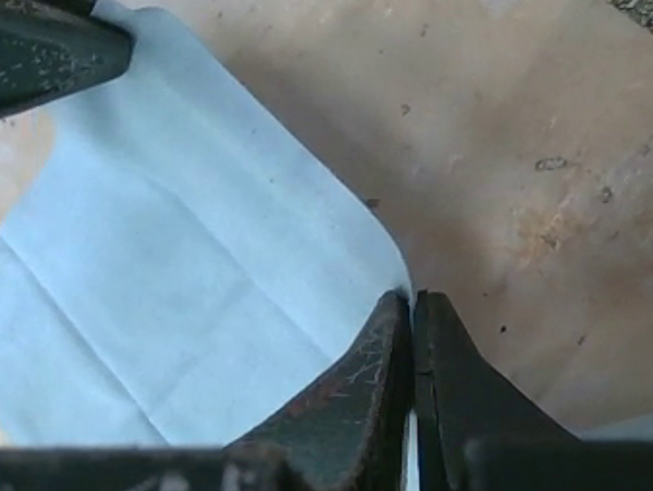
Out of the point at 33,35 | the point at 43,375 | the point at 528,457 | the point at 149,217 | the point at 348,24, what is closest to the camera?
the point at 528,457

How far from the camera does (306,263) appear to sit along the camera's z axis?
0.170 metres

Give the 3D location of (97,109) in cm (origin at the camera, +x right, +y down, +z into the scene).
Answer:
(-5.4, -3.3, 18.9)

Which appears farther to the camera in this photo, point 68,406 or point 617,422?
point 68,406

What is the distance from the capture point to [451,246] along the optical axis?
0.164 meters

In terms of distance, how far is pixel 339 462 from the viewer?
7.2 cm

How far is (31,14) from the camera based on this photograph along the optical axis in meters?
0.143

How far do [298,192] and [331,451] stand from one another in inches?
3.73

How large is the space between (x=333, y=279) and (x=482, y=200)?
0.119ft

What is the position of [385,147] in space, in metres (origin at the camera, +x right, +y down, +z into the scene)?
(0.014, -0.022, 0.170)

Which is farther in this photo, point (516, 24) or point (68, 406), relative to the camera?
point (68, 406)

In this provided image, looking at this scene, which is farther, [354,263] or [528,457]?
[354,263]

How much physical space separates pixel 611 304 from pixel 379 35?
0.078 m

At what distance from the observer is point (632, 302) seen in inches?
5.80

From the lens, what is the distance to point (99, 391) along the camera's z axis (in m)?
0.210

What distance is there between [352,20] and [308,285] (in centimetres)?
6.1

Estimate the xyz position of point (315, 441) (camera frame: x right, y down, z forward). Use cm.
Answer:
(-0.1, 2.0, 8.0)

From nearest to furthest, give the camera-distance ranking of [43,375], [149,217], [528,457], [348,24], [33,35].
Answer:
[528,457]
[33,35]
[348,24]
[149,217]
[43,375]

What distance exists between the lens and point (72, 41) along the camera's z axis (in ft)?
0.503

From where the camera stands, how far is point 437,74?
0.163 m

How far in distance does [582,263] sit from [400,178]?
4.4 cm

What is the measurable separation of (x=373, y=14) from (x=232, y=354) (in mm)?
87

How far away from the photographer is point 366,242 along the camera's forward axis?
0.156 m
